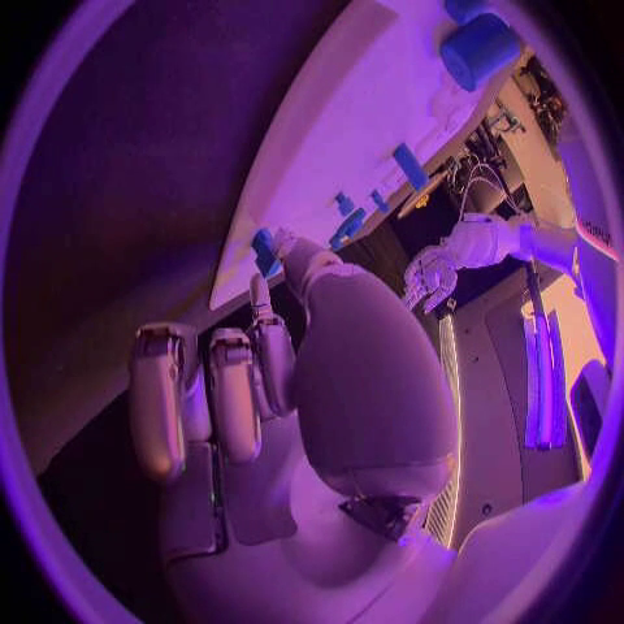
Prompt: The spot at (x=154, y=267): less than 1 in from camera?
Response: No

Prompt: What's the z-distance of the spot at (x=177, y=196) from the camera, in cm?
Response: 6 cm from the camera.

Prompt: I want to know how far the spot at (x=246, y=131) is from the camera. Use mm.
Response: 62 mm from the camera.

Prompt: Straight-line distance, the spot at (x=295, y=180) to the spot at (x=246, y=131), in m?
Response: It comes to 0.03 m.

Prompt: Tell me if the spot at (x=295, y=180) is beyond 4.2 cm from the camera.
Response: Yes

